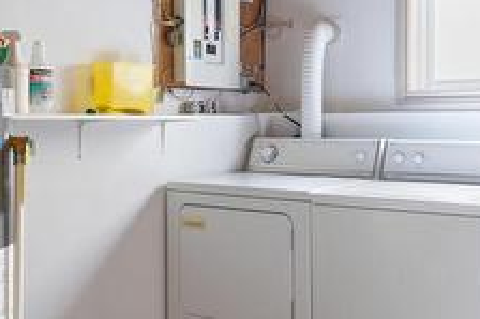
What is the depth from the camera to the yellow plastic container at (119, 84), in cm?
225.2
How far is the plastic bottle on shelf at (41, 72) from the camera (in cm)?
200.6
